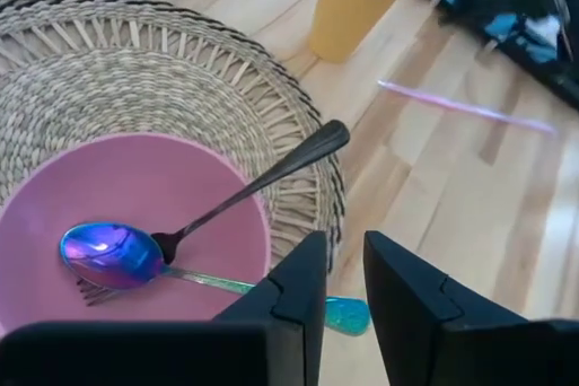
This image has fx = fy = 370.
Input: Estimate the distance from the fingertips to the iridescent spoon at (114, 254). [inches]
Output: 7.5 in
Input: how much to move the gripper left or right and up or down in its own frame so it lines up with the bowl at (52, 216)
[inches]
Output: left by 6.9 in, down by 1.6 in
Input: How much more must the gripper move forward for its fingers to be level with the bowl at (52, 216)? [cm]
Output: 11.0 cm
